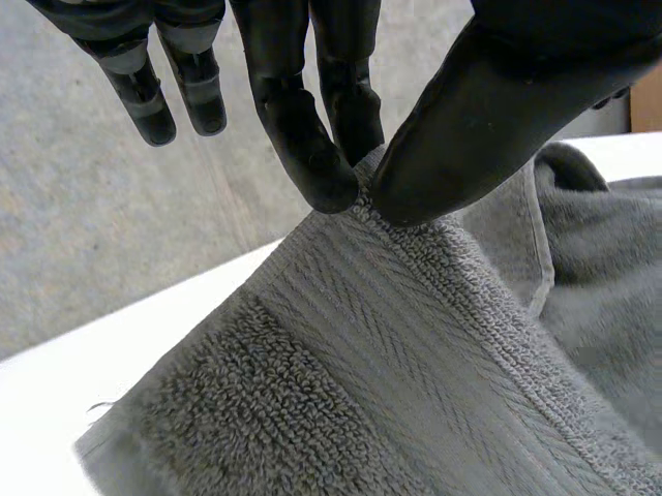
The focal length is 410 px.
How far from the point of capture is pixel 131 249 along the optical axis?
2.024 ft

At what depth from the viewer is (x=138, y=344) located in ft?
1.519

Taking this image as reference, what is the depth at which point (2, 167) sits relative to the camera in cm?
52.6

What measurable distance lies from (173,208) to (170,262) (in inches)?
3.46

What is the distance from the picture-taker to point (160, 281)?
2.115 ft

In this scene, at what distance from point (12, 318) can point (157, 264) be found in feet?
0.656

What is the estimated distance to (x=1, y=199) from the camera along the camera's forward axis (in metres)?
0.531

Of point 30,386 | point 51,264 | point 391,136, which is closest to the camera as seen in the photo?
point 30,386

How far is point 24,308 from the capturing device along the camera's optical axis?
22.10 inches

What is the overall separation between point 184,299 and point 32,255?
0.711 feet

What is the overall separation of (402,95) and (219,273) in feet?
1.659

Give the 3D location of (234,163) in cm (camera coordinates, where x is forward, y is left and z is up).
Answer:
(67.4, 16.2, 14.6)

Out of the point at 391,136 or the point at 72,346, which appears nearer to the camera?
the point at 72,346

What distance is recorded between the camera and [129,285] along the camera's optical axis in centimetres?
62.3

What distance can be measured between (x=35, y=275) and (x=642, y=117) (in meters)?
1.468

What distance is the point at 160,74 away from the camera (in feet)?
1.969

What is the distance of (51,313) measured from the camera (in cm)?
57.8

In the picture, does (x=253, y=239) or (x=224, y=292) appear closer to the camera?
(x=224, y=292)

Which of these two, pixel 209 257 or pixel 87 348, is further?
pixel 209 257

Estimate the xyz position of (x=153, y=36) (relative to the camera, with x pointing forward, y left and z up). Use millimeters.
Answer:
(589, 261, 315)

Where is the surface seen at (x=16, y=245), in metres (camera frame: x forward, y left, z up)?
(0.546, 0.429, 0.008)

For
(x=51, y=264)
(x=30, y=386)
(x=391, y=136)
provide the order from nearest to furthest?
(x=30, y=386) < (x=51, y=264) < (x=391, y=136)

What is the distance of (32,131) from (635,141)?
0.893 metres
